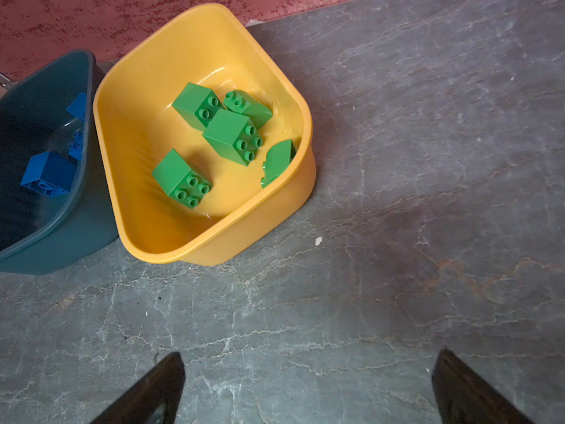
camera depth of the green brick at pixel (184, 183): 24 cm.
camera-to-teal container at pixel (64, 221) distance: 22 cm.
the yellow tub at pixel (204, 50) depth: 30 cm.
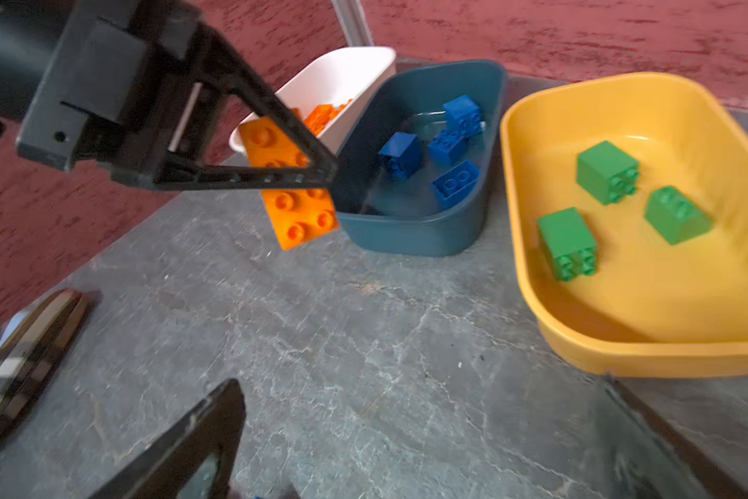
camera depth of the teal container at pixel (402, 227): 29 cm.
camera-to-yellow container at pixel (732, 300) distance: 24 cm.
the green brick at pixel (567, 240) depth: 27 cm.
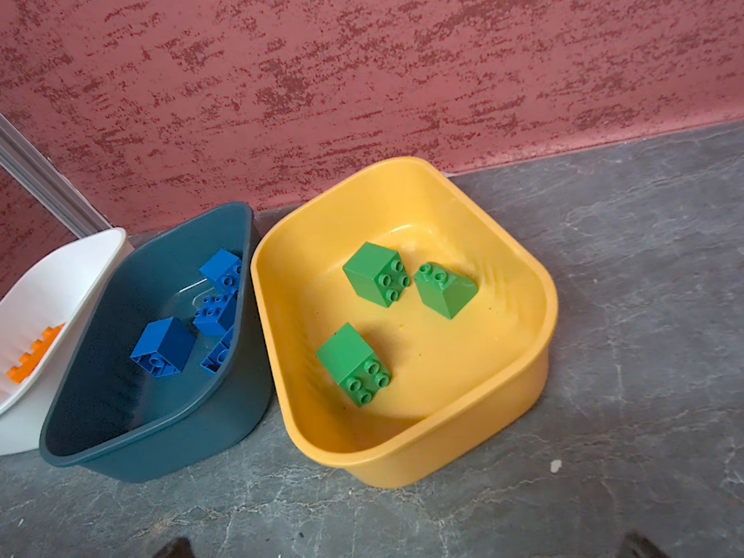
camera depth of the white tub at pixel (65, 278): 54 cm.
camera-to-yellow container at pixel (467, 366) distance: 29 cm.
the green brick at pixel (349, 357) depth: 29 cm.
